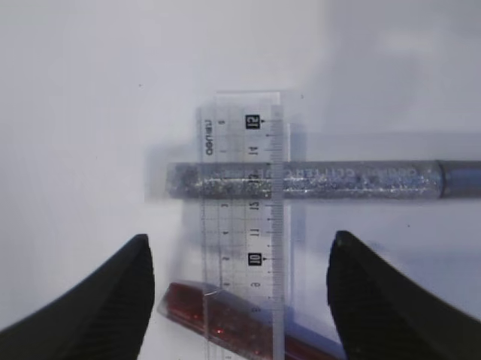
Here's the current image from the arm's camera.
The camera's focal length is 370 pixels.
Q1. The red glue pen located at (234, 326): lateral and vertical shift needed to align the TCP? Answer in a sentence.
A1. Move 0.2 centimeters left and 4.4 centimeters down.

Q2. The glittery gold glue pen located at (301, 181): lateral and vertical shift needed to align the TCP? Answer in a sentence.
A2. Move 2.3 centimeters right and 1.4 centimeters up.

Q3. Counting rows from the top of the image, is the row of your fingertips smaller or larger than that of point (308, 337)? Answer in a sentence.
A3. The row number is smaller for the fingertips.

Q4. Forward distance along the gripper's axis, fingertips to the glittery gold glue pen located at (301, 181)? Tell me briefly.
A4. About 1.7 centimeters.

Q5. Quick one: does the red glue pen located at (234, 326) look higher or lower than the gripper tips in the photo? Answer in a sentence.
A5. The red glue pen located at (234, 326) is lower in the photo.

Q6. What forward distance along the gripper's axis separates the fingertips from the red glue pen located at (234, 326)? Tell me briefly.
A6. 0.6 centimeters ahead.

